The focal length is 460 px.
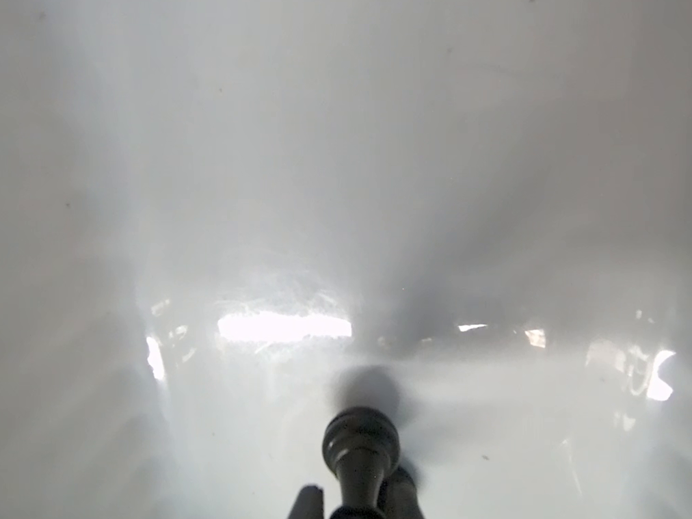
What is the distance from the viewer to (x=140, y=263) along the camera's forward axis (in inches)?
4.58

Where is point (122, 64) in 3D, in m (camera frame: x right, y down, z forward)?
(-0.047, -0.039, 0.098)

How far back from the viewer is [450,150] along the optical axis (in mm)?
98

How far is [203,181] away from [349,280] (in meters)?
0.041

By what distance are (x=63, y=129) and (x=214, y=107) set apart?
32 millimetres

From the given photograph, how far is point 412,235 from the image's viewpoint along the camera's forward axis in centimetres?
10.6

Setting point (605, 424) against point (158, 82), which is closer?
point (158, 82)

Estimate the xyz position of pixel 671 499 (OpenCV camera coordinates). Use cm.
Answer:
(8.2, 5.7, 11.7)

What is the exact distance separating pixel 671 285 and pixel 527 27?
6.2 centimetres

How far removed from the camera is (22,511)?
100 millimetres

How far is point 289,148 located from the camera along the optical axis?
4.01 inches

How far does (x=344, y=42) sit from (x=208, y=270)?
0.198ft

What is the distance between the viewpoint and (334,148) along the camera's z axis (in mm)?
101

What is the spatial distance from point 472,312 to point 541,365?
2.2 centimetres

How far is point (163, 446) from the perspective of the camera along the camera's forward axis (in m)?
0.139

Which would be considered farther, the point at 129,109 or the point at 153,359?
the point at 153,359

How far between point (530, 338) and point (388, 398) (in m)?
0.040

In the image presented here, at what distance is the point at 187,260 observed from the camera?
116 mm

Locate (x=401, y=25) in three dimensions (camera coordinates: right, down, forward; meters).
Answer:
(0.011, -0.043, 0.089)

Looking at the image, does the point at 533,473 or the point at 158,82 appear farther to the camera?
the point at 533,473

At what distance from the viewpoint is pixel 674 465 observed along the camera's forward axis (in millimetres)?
115
